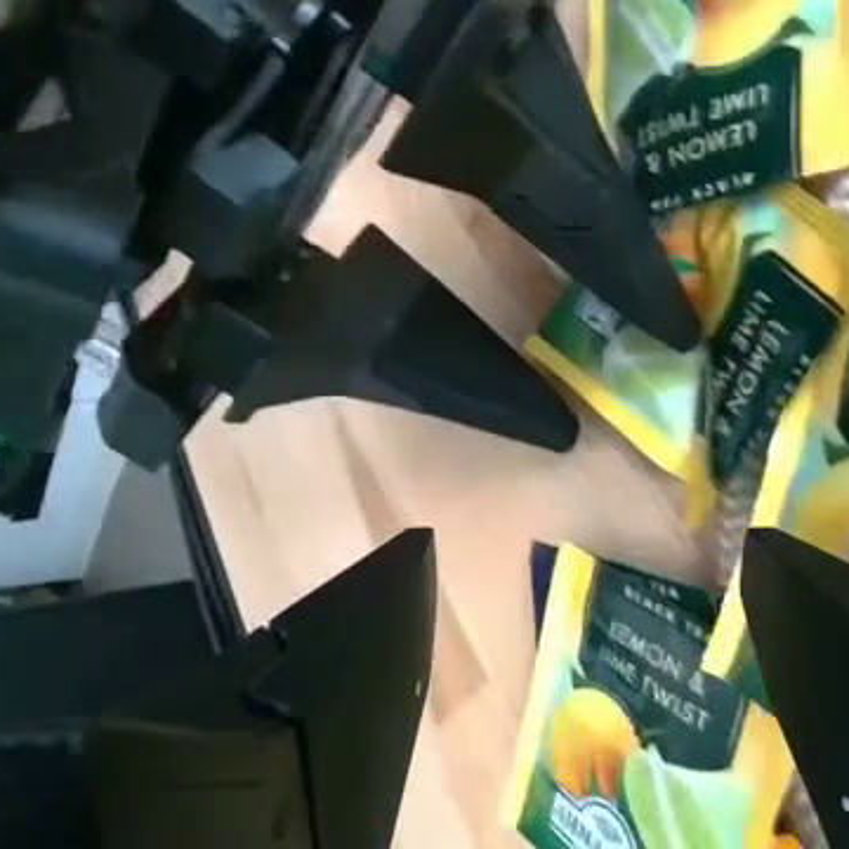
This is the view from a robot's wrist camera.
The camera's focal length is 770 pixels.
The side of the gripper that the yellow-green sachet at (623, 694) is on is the right.
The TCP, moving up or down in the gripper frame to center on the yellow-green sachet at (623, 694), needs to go 6.0 cm down.
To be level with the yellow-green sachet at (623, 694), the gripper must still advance 4.3 cm.
